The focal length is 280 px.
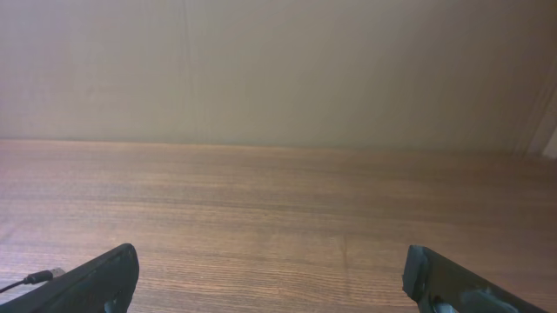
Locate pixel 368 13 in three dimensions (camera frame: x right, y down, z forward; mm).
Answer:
(175, -268, 527)

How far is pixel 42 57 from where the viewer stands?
23.51 inches

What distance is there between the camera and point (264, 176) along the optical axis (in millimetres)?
519

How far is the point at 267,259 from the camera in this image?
1.113 feet

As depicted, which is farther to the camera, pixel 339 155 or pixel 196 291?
pixel 339 155

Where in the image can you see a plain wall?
(278, 70)

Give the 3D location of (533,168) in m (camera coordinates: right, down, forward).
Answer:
(0.509, 0.025, 0.553)

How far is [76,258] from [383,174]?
49.0 centimetres

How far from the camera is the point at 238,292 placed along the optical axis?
0.973 ft

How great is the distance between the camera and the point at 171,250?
0.351 meters

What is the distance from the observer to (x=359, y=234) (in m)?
0.378

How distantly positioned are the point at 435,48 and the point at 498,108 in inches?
7.69

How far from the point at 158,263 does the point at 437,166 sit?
523mm

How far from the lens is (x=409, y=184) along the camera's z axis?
0.496 metres

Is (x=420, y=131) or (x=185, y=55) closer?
(x=185, y=55)

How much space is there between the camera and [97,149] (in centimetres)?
62.5

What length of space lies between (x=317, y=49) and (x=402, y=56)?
0.170 meters

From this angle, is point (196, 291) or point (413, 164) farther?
point (413, 164)
